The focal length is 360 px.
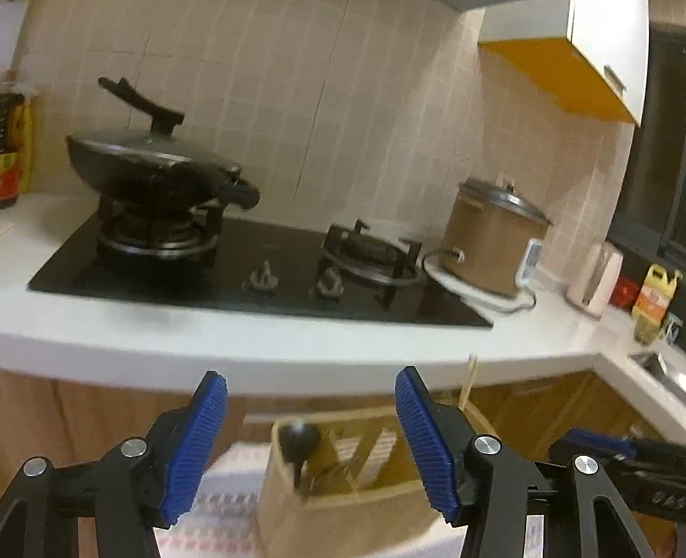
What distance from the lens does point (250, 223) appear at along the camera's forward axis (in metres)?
0.762

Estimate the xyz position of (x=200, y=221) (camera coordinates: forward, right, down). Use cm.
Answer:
(59.2, -25.0, -10.3)

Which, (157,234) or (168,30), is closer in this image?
(157,234)

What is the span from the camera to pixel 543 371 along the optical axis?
23.27 inches

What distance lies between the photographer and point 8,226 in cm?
41.1

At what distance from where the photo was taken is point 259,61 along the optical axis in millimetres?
719

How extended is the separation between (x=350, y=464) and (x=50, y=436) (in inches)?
14.97

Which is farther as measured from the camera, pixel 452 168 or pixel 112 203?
pixel 452 168

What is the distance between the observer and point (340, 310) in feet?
1.616

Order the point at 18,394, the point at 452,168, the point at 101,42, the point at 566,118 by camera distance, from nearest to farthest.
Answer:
the point at 18,394, the point at 101,42, the point at 452,168, the point at 566,118

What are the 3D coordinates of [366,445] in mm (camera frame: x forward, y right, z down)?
(286, 23, 143)

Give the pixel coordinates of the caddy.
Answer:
[341,489]

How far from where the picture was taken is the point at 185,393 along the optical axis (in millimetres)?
336

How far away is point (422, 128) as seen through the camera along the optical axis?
37.08 inches

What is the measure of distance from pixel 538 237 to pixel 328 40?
0.702 metres

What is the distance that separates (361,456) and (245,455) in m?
0.152

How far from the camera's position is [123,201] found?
1.453 feet

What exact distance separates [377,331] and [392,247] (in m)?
0.292
